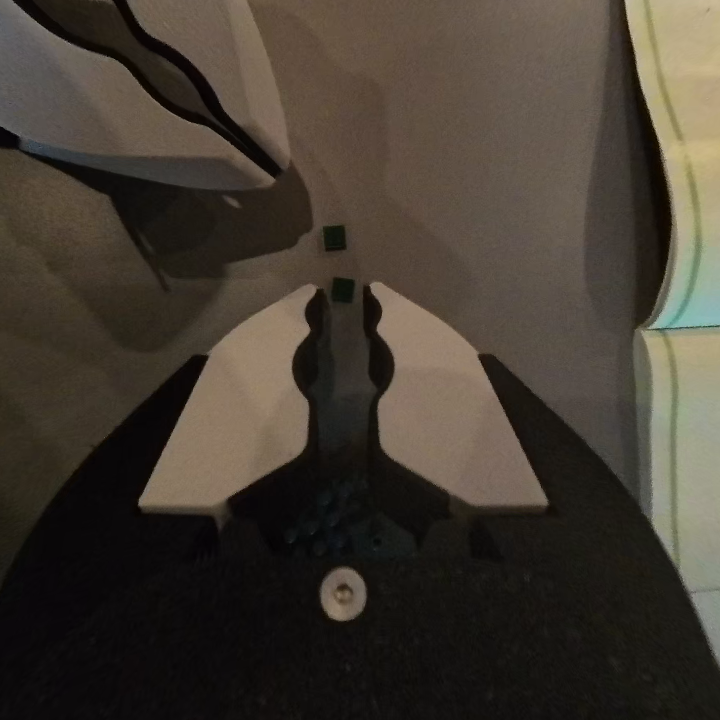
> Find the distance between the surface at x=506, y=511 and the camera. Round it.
Roughly 7 cm.
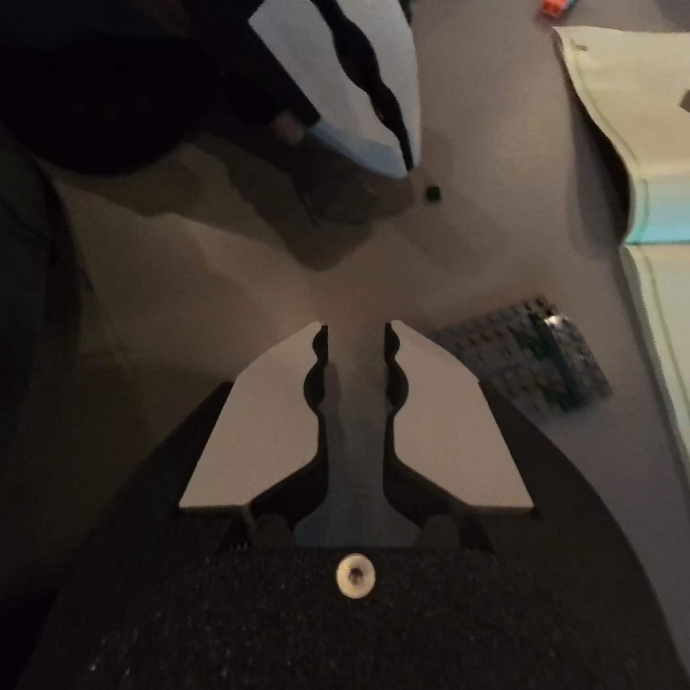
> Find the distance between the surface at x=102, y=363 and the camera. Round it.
Roughly 17 cm.
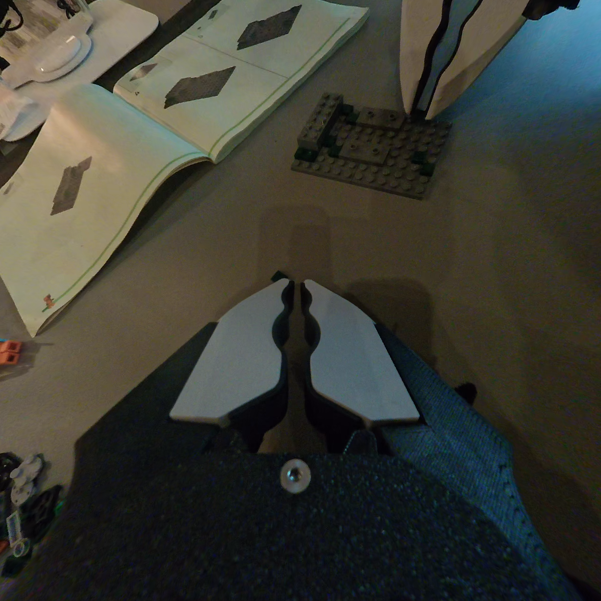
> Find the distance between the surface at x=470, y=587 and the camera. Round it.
Roughly 4 cm.
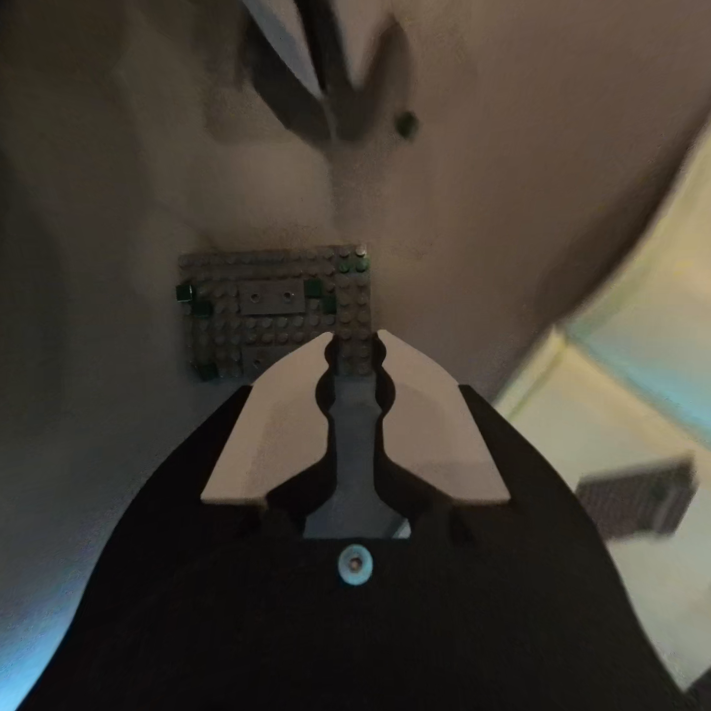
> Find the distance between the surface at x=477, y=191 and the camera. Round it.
Roughly 14 cm.
